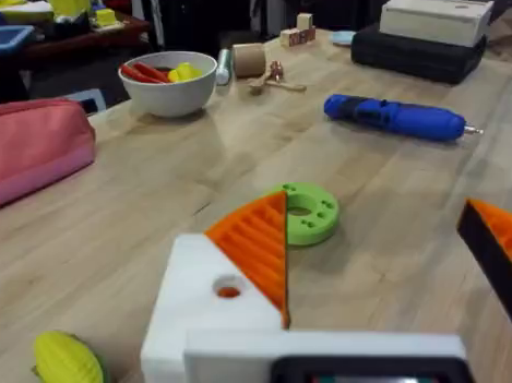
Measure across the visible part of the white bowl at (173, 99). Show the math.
Physical span ≈ 13.5 cm
Edges: (123, 84), (214, 84)
Span in the image = 214 - 123 = 91 px
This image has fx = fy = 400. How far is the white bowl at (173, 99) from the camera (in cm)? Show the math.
Depth = focal length * physical span / span in the image = 400 * 13.5 / 91 = 59.3 cm
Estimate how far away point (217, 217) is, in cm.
44.5
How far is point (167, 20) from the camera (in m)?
2.844
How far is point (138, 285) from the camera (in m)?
0.368
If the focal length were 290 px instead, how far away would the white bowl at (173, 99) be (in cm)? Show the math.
Depth = focal length * physical span / span in the image = 290 * 13.5 / 91 = 43.0 cm
